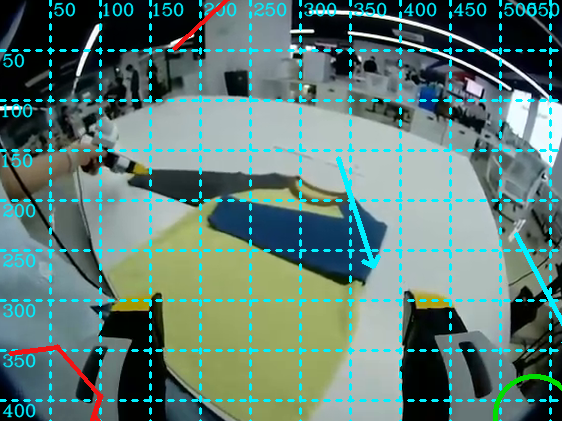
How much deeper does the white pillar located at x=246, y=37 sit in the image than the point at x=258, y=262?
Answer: 185.8 centimeters
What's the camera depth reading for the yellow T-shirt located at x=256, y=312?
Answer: 25.0 centimeters
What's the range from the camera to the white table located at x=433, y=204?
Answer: 42.9 centimeters
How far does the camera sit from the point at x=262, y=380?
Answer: 18.0 centimeters
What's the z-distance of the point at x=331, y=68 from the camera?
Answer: 221.5 centimeters
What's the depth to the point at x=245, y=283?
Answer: 28.5 centimeters
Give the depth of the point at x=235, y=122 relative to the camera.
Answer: 84.6 centimeters
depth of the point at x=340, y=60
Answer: 346.8 centimeters
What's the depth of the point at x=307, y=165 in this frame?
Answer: 54.7 centimeters
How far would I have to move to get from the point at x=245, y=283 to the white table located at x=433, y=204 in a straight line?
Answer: 47.7 centimeters
